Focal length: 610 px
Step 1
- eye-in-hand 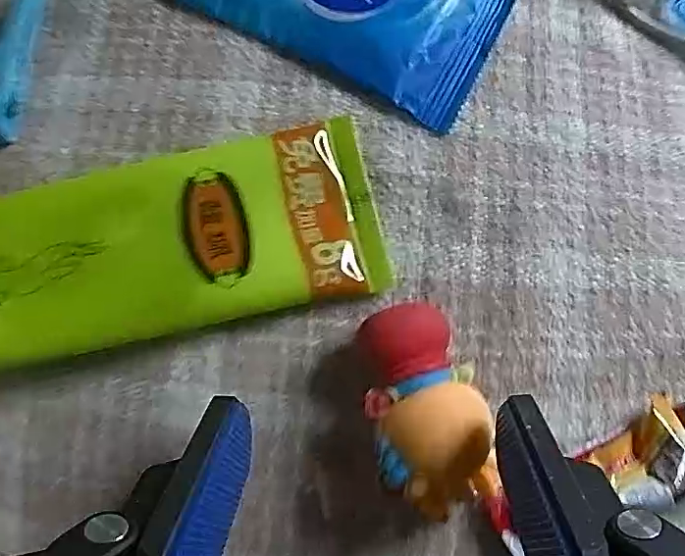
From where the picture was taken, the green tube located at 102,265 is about 12.6 centimetres away.
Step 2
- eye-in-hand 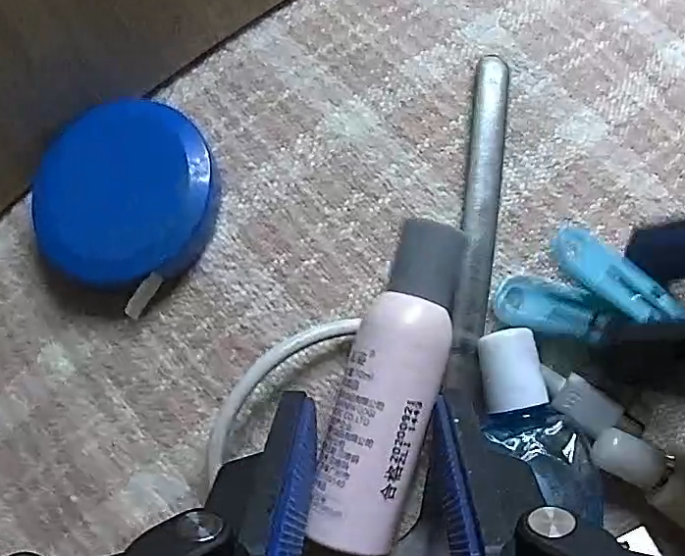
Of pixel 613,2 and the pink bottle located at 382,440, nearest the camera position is the pink bottle located at 382,440.
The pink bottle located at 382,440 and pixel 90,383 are 7.5 centimetres apart.
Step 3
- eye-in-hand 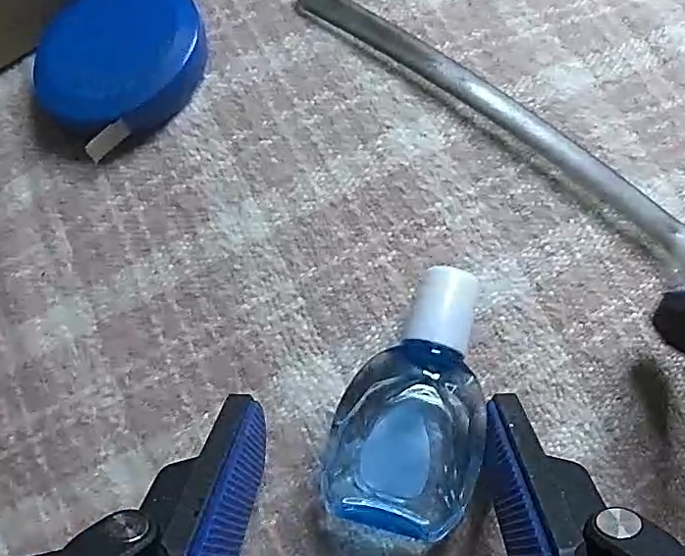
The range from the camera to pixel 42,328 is 13.7 centimetres.
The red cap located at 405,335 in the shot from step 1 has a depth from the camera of 12.9 centimetres.
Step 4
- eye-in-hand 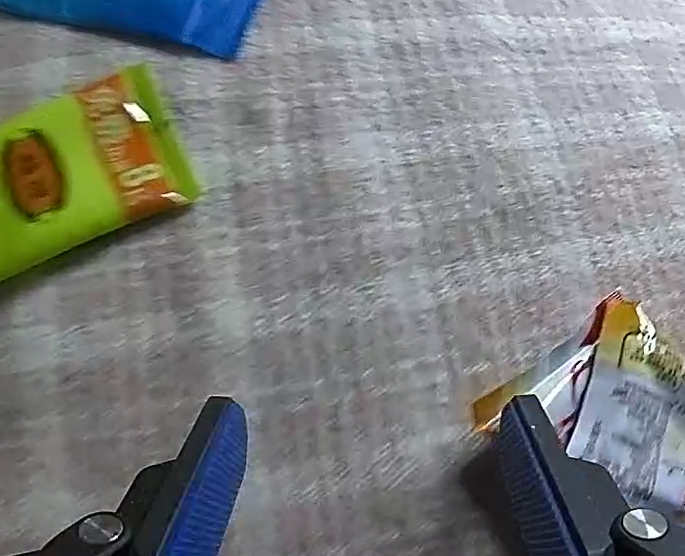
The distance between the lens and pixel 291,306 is 14.4 centimetres.
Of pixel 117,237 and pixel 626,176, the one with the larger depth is pixel 626,176.
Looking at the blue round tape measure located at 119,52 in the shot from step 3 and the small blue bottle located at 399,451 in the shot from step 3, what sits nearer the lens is the small blue bottle.
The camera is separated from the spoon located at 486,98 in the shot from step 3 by 14.7 centimetres.
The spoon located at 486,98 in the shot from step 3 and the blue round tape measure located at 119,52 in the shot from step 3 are 9.7 centimetres apart.
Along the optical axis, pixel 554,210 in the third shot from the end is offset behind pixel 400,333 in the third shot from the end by 3.0 centimetres.
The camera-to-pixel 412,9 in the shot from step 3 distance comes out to 15.7 centimetres.
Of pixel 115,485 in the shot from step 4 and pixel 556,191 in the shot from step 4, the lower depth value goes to pixel 115,485 in the shot from step 4.
